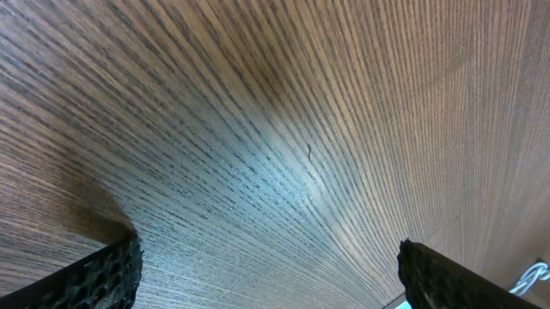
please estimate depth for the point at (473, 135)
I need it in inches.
It's roughly 6.6 in from the lens.
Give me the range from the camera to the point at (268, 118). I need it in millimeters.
Roughly 94 mm.
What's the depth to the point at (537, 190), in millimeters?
Looks like 319 mm.
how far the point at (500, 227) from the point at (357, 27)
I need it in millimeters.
The distance is about 373 mm.
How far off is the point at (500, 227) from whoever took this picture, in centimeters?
The camera is 33.6 cm from the point at (500, 227).
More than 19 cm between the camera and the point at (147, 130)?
no
